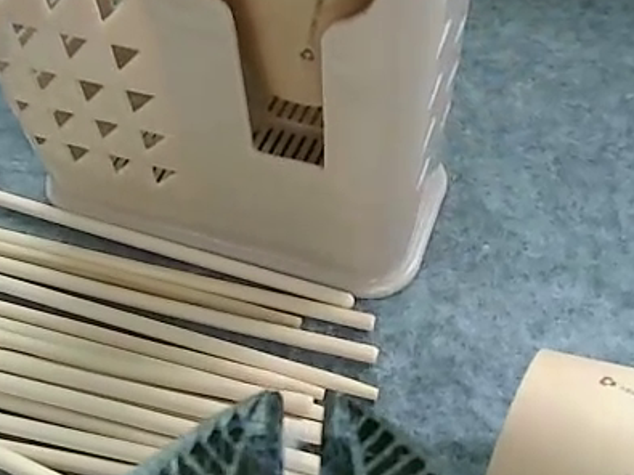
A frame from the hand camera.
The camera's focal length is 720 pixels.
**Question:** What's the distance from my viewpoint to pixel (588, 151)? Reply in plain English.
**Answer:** About 28.2 cm from the camera.

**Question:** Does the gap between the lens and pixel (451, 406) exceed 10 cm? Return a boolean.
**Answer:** true

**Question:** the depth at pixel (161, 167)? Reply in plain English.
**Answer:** The depth is 22.9 cm.

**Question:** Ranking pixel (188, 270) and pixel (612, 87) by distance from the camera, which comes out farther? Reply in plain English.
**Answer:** That's pixel (612, 87).

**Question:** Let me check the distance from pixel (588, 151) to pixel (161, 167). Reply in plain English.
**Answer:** Roughly 16.3 cm.

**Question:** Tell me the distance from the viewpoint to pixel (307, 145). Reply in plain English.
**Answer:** Roughly 20.2 cm.

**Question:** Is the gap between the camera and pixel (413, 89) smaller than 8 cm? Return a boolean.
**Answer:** false

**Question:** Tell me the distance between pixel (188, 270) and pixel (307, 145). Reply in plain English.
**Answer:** It's about 7.4 cm.

